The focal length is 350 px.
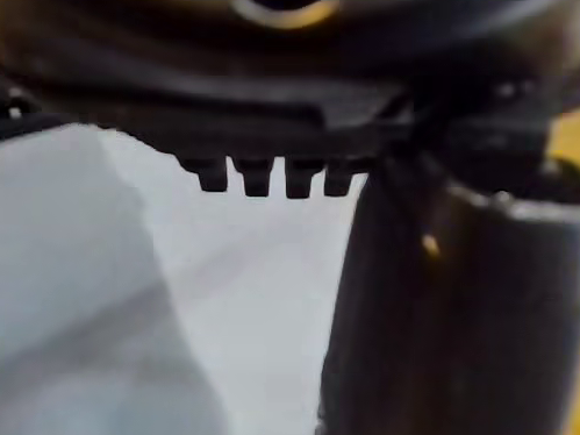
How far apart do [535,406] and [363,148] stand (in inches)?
1.79

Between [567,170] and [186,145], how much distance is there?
60mm

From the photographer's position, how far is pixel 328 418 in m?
0.073

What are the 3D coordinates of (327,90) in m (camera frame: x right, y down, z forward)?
(0.005, -0.019, 0.052)

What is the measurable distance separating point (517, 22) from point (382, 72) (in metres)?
0.018

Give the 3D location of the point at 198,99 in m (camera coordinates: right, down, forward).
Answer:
(-0.014, -0.018, 0.053)

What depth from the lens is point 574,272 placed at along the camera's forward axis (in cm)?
4.0

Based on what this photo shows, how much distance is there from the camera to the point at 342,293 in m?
0.070

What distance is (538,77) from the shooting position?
0.171 feet

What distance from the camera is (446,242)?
0.046m

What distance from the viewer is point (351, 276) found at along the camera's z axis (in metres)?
0.066

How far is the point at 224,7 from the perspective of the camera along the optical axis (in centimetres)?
4.7

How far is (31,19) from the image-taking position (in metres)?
0.046

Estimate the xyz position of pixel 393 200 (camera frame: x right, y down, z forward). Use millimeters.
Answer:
(16, -3, 55)

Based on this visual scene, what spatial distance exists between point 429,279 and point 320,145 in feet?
0.093

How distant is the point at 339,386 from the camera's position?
0.069 meters
